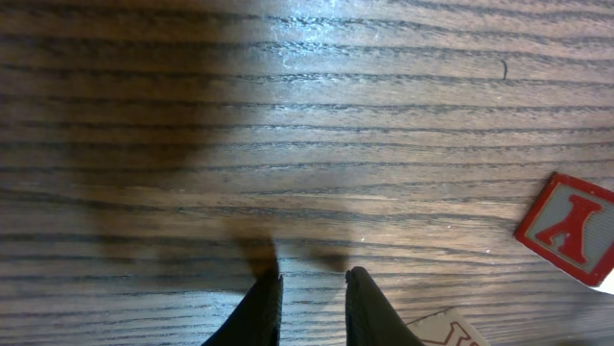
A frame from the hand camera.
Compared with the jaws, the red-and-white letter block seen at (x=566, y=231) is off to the right.
